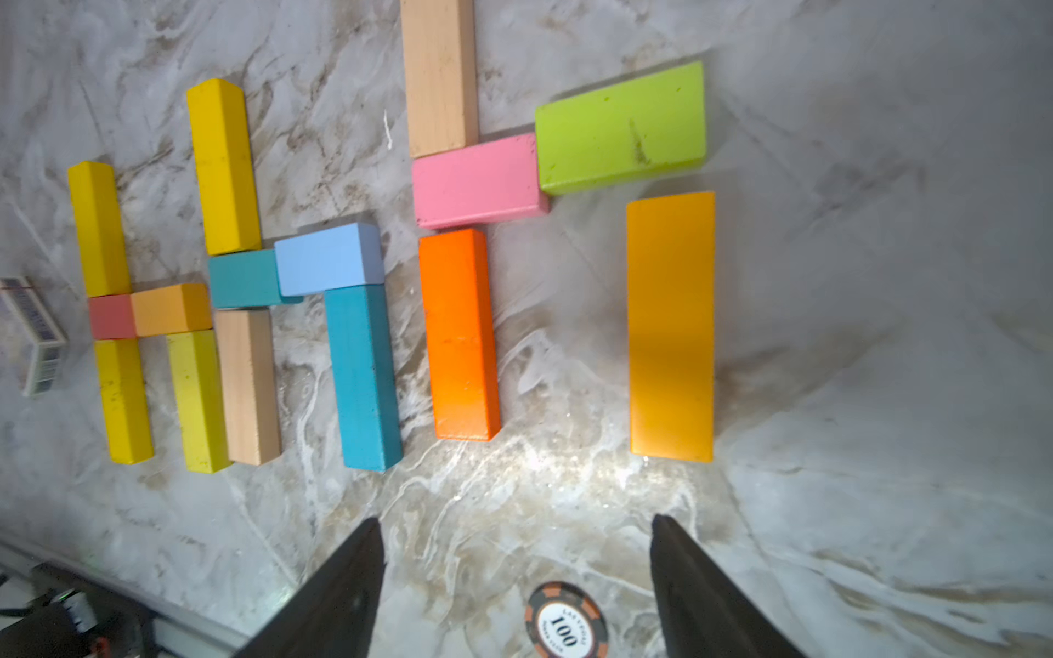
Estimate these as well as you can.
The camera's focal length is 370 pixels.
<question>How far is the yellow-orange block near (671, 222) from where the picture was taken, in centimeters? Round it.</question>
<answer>13 centimeters, roughly.</answer>
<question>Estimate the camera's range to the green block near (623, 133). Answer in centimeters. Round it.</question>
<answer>Roughly 14 centimeters from the viewpoint.</answer>
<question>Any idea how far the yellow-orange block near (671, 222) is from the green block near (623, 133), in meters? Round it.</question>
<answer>Straight line: 0.04 meters.</answer>
